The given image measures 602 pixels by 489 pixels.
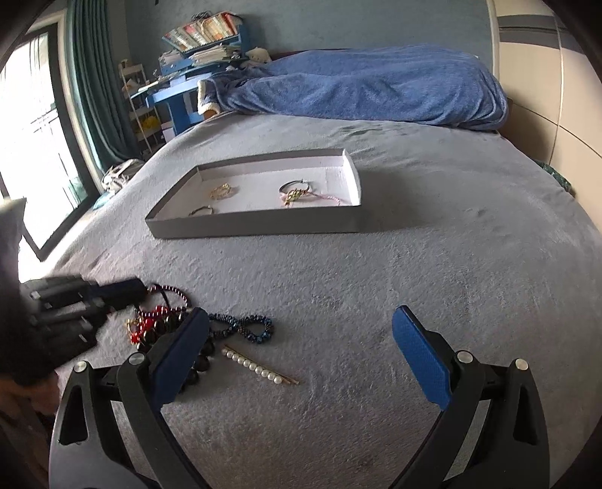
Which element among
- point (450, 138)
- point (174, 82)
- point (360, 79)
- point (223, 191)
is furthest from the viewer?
point (174, 82)

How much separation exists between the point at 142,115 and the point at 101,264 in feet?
6.906

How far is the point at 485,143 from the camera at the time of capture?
1.717 ft

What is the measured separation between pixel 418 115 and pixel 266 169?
68.2 centimetres

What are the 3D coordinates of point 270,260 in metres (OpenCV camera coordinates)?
(-0.029, 0.015, 0.244)

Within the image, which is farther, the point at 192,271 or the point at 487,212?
the point at 487,212

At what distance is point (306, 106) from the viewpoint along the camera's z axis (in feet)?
2.703

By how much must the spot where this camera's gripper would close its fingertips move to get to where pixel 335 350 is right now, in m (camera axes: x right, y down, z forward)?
(0.028, 0.043, 0.035)

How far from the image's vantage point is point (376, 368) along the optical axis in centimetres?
14.8

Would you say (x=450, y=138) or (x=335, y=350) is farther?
(x=450, y=138)

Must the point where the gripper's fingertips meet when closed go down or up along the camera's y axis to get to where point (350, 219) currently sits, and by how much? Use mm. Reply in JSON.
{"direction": "up", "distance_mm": 66}

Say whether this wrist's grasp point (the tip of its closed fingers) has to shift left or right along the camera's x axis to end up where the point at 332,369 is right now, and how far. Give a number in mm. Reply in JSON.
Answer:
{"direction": "right", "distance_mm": 24}

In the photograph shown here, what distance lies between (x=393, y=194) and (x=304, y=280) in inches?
7.98

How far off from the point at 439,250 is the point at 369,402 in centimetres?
17.9

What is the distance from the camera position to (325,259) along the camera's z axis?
0.237 m

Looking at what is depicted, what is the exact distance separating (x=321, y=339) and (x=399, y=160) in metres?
0.394

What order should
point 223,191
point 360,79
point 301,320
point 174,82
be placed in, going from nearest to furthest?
point 301,320 < point 223,191 < point 360,79 < point 174,82

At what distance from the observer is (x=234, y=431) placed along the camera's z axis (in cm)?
11.9

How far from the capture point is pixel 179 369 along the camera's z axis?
7.5 cm

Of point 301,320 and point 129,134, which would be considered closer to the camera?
point 301,320

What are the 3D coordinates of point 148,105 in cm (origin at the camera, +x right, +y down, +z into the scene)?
(-110.9, -104.9, 121.2)

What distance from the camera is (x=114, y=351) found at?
0.543 feet

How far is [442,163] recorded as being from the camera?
0.404m

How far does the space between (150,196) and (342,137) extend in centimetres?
47.6

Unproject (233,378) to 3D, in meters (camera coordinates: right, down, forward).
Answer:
(-0.050, 0.101, 0.152)

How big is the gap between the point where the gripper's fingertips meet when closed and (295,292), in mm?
81

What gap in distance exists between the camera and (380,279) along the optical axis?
0.210 m
